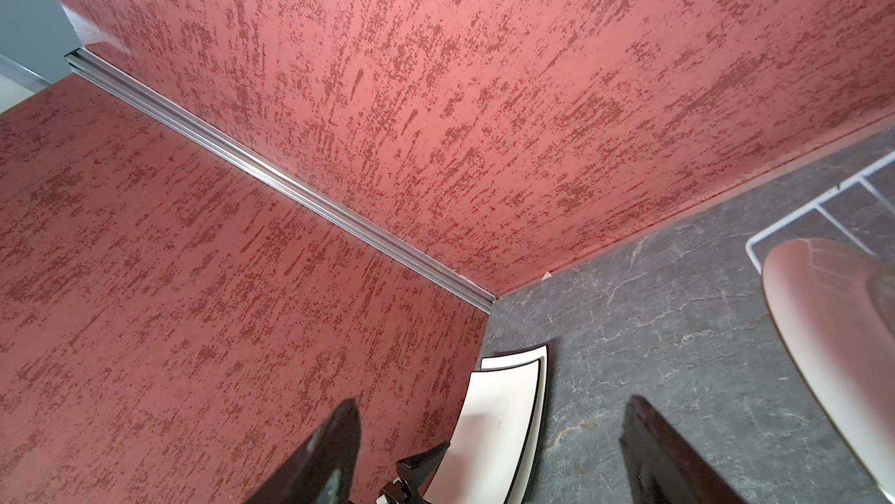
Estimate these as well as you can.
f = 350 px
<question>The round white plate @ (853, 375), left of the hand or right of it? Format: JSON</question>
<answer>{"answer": "right"}</answer>
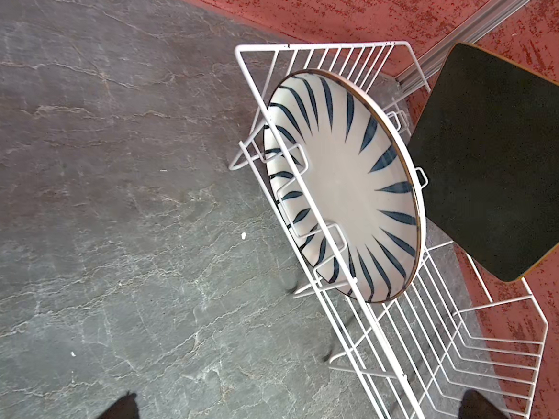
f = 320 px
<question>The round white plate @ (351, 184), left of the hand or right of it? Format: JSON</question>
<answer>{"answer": "right"}</answer>
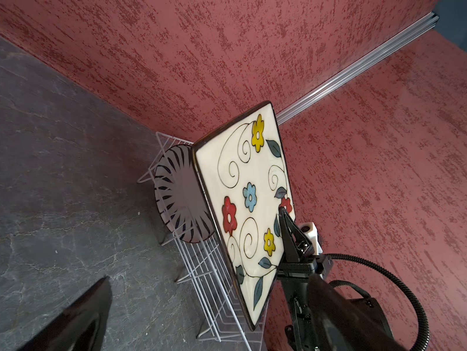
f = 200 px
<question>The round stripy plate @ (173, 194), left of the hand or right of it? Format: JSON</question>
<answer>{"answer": "left"}</answer>
